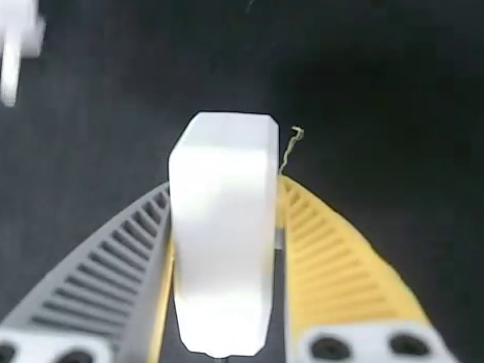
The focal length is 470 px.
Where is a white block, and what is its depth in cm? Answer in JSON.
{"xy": [224, 158], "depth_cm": 9.8}
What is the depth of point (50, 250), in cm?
17.2
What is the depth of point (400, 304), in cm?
8.3
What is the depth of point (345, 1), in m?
0.14
